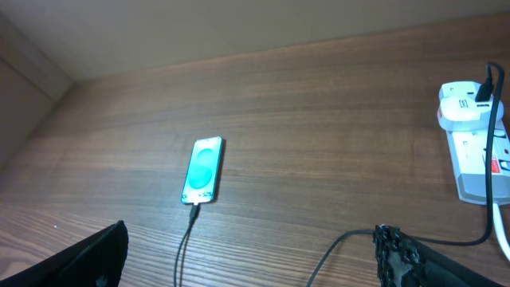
**The distance from the gripper fingertips to the phone is what?**
about 16.3 inches

